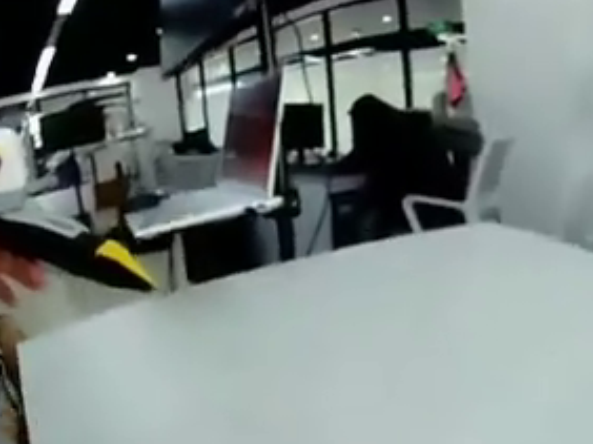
1. Which one's further back, the surface at (539, 384) or the surface at (560, 167)?
surface at (560, 167)
2. Which one's nearer, the surface at (543, 415) or the surface at (104, 390)?
surface at (543, 415)
3. The surface at (297, 158) closer than 70 inches to the lens? Write 1 for yes and 0 for no.
0
4. How far is the surface at (329, 432) from me, looking through this camera, in inches? Number only.
13.6
5. The surface at (459, 152) — depth, in inches? Number only.
93.1
